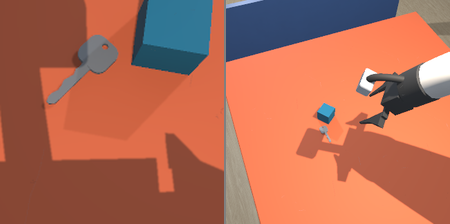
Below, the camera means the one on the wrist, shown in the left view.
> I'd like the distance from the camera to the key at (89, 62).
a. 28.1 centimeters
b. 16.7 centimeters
a.
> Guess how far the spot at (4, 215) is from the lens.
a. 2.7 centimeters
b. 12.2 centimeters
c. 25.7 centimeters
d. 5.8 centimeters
c.
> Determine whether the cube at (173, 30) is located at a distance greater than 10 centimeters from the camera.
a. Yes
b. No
a.
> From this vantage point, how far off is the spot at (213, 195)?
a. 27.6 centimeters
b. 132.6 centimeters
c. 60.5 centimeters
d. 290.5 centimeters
a.
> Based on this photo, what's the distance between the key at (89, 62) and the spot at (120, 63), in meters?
0.020 meters
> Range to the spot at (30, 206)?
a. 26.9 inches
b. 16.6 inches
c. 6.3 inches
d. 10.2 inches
d.
